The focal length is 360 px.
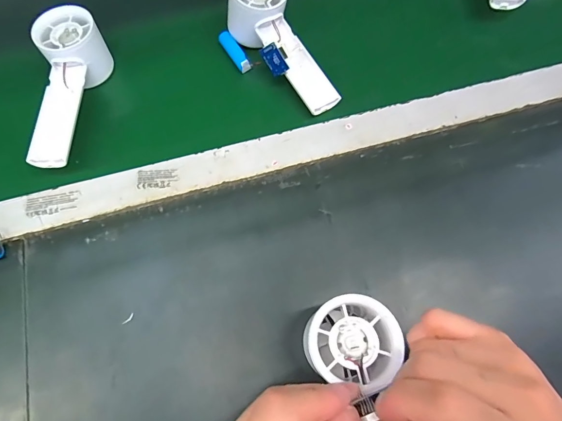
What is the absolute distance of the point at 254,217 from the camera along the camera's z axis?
12.10 inches

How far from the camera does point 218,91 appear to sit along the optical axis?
131.2 cm

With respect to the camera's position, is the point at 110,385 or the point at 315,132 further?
the point at 315,132

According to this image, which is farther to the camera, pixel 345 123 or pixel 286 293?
pixel 345 123

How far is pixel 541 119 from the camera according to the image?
1.165ft

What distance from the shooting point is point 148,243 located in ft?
0.982

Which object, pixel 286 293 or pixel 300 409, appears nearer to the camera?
pixel 300 409

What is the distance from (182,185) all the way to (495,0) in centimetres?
36.8

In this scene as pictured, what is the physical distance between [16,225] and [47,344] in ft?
0.349

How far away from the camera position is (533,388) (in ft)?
0.587

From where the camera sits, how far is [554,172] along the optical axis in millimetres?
334

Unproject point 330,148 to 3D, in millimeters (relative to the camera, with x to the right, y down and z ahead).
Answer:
(45, -58, 338)

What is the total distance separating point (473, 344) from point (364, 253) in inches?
4.44

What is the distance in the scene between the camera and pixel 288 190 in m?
0.320

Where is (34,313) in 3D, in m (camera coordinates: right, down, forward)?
(-0.195, 0.081, 0.280)

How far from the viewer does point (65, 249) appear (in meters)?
0.297

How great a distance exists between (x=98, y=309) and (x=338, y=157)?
238 mm

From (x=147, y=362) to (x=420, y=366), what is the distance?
189 millimetres

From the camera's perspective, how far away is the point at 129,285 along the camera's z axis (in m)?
0.288

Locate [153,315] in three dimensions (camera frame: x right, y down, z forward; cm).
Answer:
(-9.9, 8.1, 28.0)

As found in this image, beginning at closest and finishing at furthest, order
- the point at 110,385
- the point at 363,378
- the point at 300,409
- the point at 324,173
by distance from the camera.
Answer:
the point at 300,409 < the point at 363,378 < the point at 110,385 < the point at 324,173

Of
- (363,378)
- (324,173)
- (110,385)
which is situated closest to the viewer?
(363,378)

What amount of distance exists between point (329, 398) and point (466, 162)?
250mm
